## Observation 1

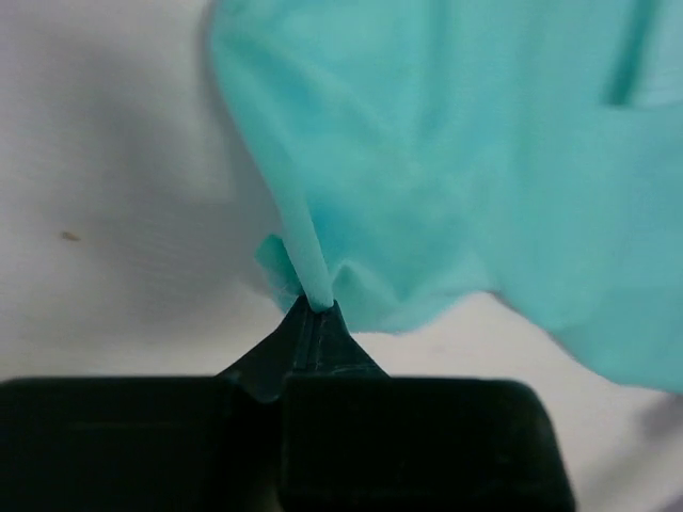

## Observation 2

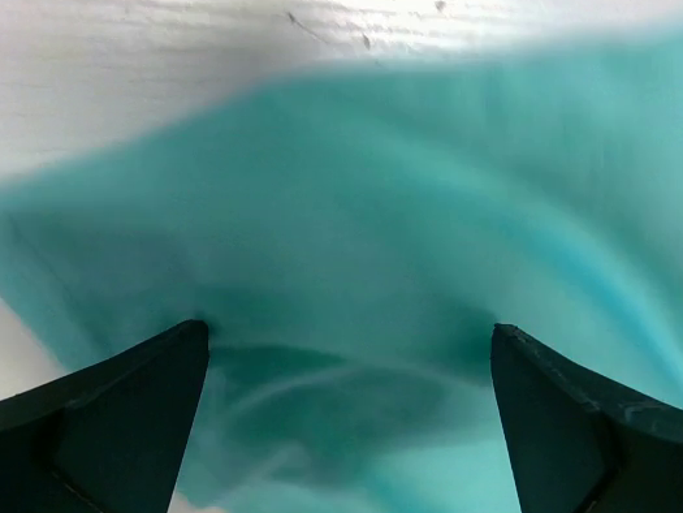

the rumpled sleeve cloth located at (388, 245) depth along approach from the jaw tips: 1.9 cm.
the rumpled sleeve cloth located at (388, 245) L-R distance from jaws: Right 1.2 cm.
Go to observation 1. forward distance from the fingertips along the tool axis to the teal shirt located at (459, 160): 7.1 cm.
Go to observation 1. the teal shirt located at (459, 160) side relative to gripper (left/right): Right.
